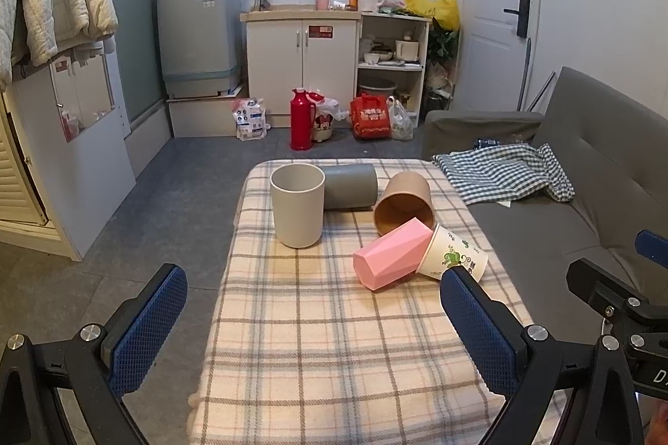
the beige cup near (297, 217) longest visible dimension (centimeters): 11.8
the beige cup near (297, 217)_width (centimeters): 6.7
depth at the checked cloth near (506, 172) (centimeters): 91.9
